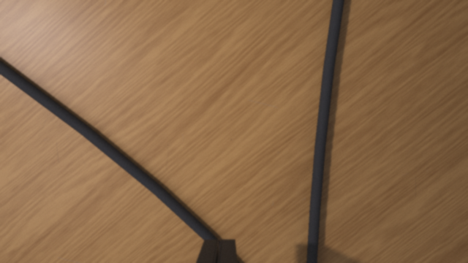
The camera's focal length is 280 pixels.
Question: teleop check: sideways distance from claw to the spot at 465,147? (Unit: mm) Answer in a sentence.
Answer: The off-center distance of the spot at 465,147 from the gripper centerline is 153 millimetres right.

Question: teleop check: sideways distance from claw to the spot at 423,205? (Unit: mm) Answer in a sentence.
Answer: The off-center distance of the spot at 423,205 from the gripper centerline is 128 millimetres right.

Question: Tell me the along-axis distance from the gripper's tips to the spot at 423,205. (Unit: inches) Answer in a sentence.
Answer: The approach-axis offset between the TCP and the spot at 423,205 is 2.1 inches.

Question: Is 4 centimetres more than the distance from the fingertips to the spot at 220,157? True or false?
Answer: False

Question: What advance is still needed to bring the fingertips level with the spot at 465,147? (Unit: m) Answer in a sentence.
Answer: To be level with the spot at 465,147, the gripper must still advance 0.053 metres.

